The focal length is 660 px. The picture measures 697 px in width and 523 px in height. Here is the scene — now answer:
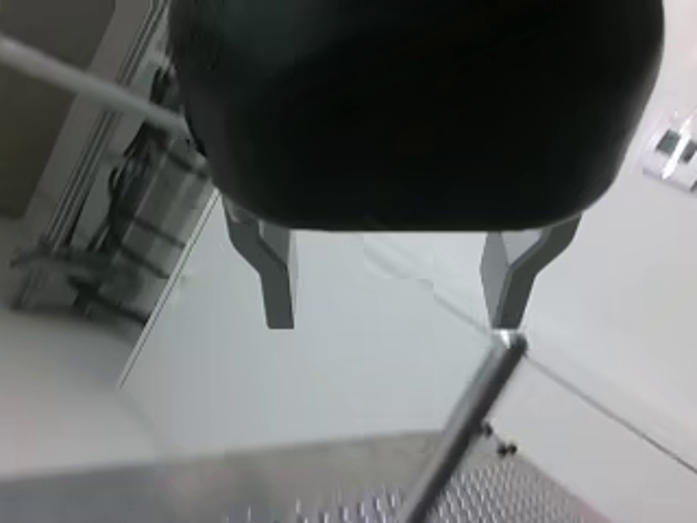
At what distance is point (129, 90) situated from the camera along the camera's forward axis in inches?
73.20

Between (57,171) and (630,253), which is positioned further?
(57,171)

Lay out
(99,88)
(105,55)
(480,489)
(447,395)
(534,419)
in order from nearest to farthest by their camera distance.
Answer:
(480,489) < (534,419) < (447,395) < (99,88) < (105,55)

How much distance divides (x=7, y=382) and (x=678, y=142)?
5.002 ft

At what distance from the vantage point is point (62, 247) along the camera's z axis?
1.90 m

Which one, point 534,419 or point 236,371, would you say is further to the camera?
point 236,371

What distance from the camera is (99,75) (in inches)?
84.43

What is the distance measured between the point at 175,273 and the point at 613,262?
1033 millimetres

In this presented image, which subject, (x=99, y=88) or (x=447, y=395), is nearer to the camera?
(x=447, y=395)

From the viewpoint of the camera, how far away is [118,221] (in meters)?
2.01

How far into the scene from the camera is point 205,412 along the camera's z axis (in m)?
1.53

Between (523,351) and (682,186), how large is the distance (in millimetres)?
1199

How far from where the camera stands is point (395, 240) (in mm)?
1337

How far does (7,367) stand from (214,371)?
19.64 inches

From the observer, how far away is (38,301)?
1.93 m

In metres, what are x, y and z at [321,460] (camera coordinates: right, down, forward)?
(-0.018, 0.133, 0.437)

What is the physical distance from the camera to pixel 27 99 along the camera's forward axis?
2.27 metres

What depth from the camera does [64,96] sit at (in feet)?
7.71

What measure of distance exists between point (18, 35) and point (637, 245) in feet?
5.88

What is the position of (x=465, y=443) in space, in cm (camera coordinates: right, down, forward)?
(4.2, 6.6, 23.8)

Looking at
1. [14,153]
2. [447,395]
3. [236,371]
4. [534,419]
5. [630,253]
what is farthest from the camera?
[14,153]

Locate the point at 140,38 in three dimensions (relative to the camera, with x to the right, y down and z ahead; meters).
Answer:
(-0.566, -0.607, 1.826)

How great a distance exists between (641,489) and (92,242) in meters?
1.64
